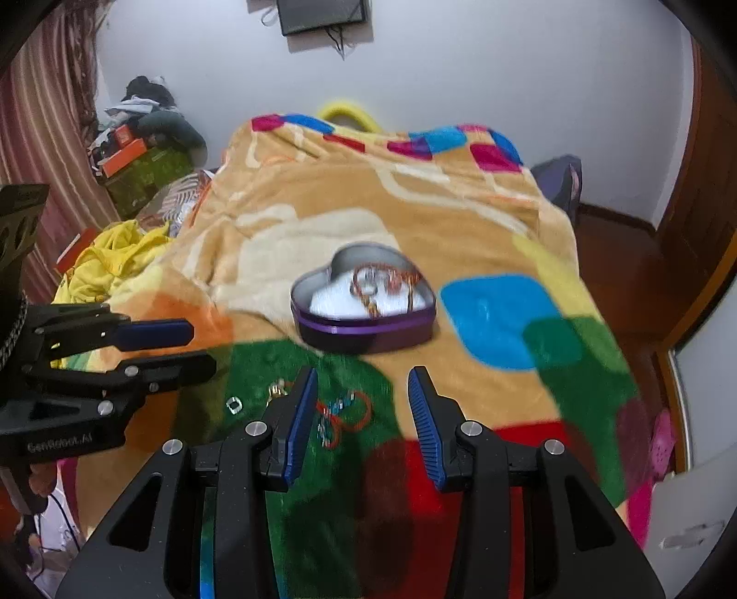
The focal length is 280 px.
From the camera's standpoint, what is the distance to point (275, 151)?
566mm

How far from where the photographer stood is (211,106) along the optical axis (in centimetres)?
118.5

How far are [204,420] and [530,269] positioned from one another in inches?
11.83

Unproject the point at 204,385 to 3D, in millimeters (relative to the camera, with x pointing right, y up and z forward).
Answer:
(-112, -58, 179)

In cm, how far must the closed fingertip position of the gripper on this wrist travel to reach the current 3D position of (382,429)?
4.5

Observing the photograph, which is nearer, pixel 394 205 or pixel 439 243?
pixel 439 243

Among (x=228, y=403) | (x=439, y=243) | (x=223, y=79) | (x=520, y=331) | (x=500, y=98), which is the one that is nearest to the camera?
(x=228, y=403)

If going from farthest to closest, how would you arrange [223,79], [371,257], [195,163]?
1. [195,163]
2. [223,79]
3. [371,257]

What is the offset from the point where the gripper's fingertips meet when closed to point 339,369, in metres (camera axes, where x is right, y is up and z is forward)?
(-0.014, -0.006, 0.056)

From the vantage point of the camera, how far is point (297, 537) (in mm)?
110

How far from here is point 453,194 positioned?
35.7 cm

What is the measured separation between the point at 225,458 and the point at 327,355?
13.3cm

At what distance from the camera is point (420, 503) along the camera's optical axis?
12.0 cm

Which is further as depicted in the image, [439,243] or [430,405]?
[439,243]

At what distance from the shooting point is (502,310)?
210 mm

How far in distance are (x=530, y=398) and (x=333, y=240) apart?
0.24 meters

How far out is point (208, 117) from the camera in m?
1.24

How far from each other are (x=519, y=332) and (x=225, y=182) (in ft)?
2.09

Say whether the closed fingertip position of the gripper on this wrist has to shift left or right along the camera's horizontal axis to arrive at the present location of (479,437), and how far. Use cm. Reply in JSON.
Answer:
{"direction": "right", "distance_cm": 3.4}

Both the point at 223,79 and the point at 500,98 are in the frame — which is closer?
the point at 500,98

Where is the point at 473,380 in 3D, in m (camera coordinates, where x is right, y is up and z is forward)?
(0.073, -0.048, 0.168)

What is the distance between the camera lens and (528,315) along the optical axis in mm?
203

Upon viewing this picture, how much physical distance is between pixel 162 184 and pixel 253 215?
1.48m

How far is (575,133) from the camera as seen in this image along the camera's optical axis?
930 mm

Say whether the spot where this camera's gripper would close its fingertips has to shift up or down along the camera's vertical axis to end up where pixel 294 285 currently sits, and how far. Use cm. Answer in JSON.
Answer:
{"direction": "up", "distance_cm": 5.0}

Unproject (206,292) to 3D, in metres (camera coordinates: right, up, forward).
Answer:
(-0.152, 0.012, 0.255)

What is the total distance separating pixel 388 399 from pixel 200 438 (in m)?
0.13
